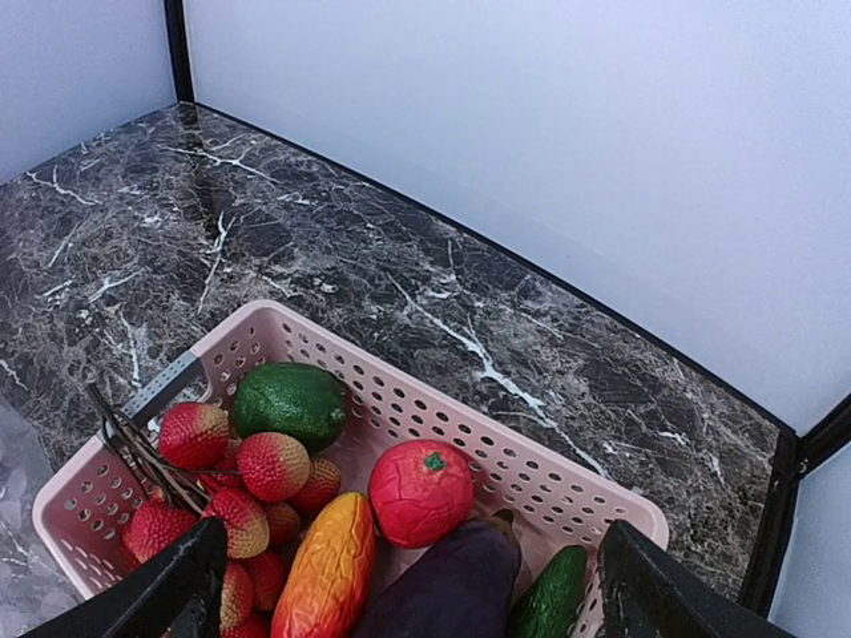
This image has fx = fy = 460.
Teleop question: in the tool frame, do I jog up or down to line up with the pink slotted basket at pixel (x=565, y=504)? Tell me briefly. Shift down.
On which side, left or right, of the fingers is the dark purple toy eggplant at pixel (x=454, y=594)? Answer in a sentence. To line up with the dark purple toy eggplant at pixel (x=454, y=594), the gripper must shift right.
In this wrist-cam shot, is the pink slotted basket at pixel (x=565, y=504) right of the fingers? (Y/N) Y
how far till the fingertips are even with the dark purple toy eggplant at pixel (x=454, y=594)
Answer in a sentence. Depth-wise, along the approach, the dark purple toy eggplant at pixel (x=454, y=594) lies in front of the fingers by 5.7 cm.
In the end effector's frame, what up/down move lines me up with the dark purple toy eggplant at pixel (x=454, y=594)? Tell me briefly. Go 11.9 cm down.
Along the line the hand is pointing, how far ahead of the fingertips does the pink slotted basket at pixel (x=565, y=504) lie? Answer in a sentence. In the pointing direction, the distance still to close between the jaws and the pink slotted basket at pixel (x=565, y=504) is 11.3 cm.
